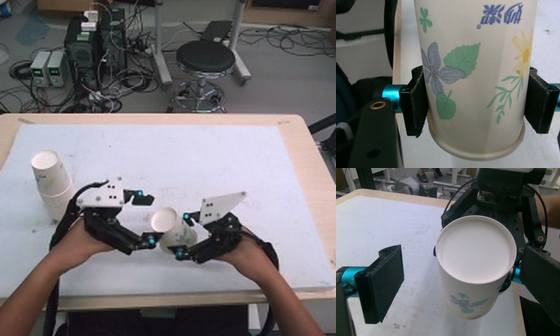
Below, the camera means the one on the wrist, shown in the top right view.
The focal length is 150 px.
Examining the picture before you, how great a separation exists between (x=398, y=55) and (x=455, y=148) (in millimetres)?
207

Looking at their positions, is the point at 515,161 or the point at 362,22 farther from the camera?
the point at 362,22

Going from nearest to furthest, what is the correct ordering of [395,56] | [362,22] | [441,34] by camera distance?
[441,34] < [395,56] < [362,22]

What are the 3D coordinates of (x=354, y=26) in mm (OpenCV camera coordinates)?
(-838, -521, 1436)

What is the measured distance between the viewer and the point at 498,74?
0.068 meters

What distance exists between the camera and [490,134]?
0.079m

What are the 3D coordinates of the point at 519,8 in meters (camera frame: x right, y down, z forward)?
(0.029, -0.031, 0.059)

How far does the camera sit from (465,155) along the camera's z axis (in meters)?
0.085

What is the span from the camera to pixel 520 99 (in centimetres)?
7.9

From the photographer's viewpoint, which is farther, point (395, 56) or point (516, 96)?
point (395, 56)

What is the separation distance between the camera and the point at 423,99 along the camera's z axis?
0.306ft

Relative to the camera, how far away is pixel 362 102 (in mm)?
319

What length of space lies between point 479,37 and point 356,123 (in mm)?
68

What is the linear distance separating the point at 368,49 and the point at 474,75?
143.1 cm

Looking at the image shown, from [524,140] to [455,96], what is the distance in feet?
0.407

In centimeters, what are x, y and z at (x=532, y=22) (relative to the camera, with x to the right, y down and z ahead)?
(3.9, -2.8, 6.7)

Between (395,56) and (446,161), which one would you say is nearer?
(446,161)

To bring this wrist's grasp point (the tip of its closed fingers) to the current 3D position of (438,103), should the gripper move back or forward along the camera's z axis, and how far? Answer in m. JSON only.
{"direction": "back", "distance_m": 0.028}

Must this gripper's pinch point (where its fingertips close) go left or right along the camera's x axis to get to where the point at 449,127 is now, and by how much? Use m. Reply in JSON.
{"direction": "left", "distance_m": 0.017}

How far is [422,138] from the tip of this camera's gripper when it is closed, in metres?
0.092

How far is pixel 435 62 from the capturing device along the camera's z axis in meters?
0.074

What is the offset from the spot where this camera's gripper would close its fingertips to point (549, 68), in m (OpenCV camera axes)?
(0.128, -0.029, 0.096)

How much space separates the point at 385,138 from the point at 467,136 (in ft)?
0.138

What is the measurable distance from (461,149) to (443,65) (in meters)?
0.048

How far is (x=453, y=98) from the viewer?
0.076 m

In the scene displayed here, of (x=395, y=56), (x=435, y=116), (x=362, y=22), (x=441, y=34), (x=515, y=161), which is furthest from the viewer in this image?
(x=362, y=22)

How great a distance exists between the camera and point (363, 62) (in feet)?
4.006
